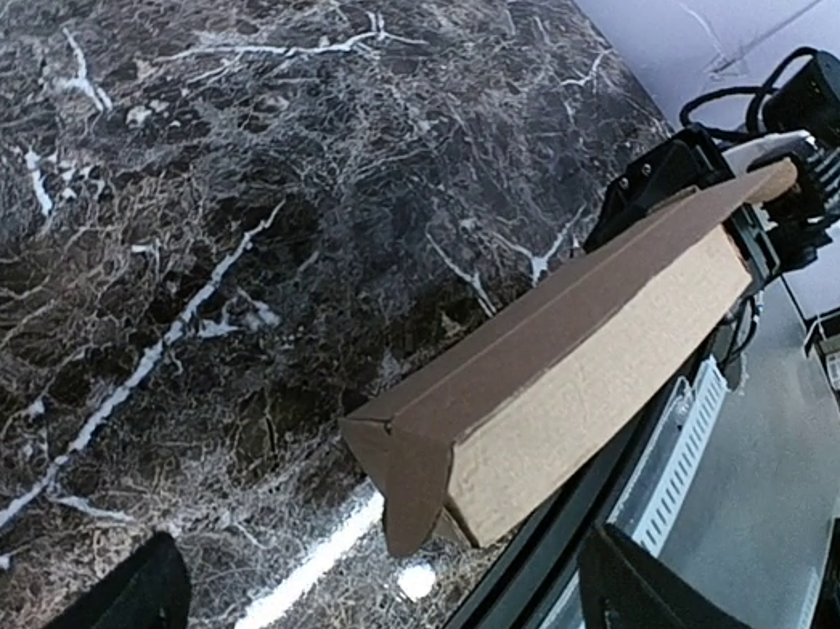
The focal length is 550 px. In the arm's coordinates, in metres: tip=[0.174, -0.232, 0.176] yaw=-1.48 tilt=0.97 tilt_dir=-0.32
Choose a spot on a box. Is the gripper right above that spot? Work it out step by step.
Box: pixel (463, 446)
Going straight down, the gripper lands at: (203, 530)
Gap right in the image ≈ 0.052 m
Gap up in the image ≈ 0.029 m
Image right, in the arm's axes = (cos(yaw), sin(yaw)) = (cos(-1.48), sin(-1.48)) = (0.091, -0.996)
Image up, in the arm's axes = (-sin(yaw), cos(yaw)) = (0.996, 0.091)
Move = gap right × image right + gap up × image up = 0.052 × (0.091, -0.996) + 0.029 × (0.996, 0.091) = (0.034, -0.049) m
Target = tip + move = (0.174, -0.232) + (0.034, -0.049) = (0.208, -0.281) m
Distance to move = √(0.034² + (-0.049)²) = 0.060 m
Lined up (within 0.02 m)? 0.060 ≥ 0.02, so no
